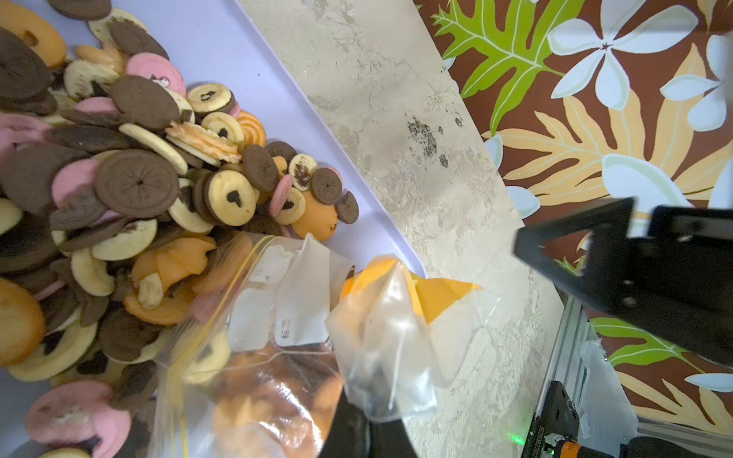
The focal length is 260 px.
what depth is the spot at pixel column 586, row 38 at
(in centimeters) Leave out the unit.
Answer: 36.3
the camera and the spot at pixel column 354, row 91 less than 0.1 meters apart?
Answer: no
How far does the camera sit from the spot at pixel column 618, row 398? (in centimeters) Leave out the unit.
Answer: 49.1
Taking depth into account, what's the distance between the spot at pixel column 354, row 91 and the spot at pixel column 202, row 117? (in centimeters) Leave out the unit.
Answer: 17.4
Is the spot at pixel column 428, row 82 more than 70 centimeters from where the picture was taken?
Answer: no
